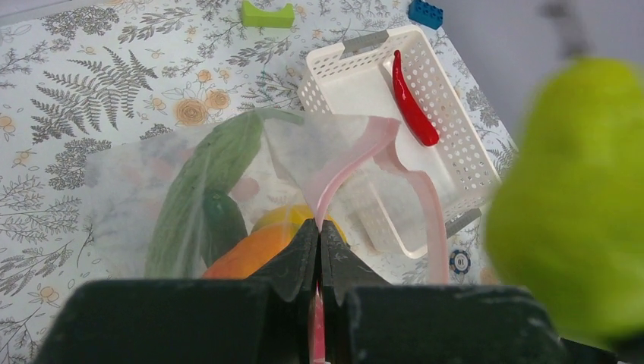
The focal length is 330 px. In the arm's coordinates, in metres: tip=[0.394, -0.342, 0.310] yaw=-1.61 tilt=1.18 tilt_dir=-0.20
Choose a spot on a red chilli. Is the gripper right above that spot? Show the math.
Red chilli: at (421, 127)
Going straight down, the gripper lands at: (238, 258)
Error right in the image ≈ 0.275 m
Error up in the image ≈ 0.214 m
Image right, in the arm's axes = (cos(yaw), sin(yaw)) = (cos(-1.61), sin(-1.61)) = (-0.039, -0.999)
Image up, in the arm's axes = (-sin(yaw), cos(yaw)) = (0.999, -0.039)
Move = error right × image right + error up × image up = 0.275 × (-0.039, -0.999) + 0.214 × (0.999, -0.039) = (0.203, -0.283) m
New position = tip + move = (0.394, -0.342) + (0.203, -0.283) = (0.597, -0.625) m
Distance to move = √(0.203² + (-0.283)²) = 0.348 m
Lined up (within 0.02 m)? 0.348 ≥ 0.02, so no
